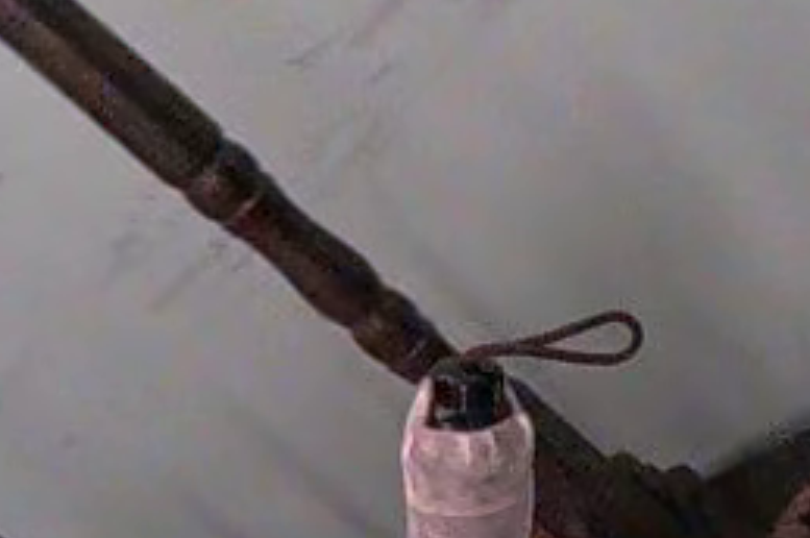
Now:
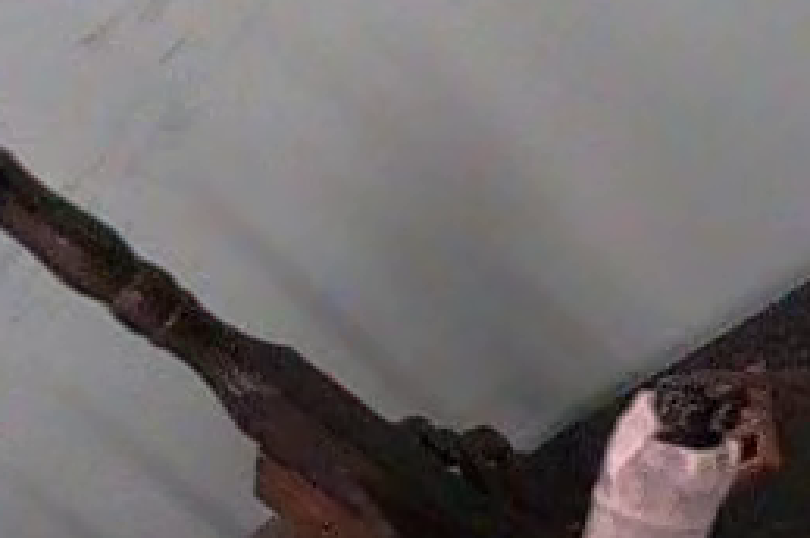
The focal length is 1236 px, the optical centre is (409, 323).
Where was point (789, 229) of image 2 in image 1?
out of view
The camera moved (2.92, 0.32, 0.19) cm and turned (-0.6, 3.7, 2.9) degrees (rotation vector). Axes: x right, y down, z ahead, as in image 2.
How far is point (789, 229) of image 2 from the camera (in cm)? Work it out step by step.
In image 1: out of view, so can't triangulate
Depth by eye ≈ 34.5 cm
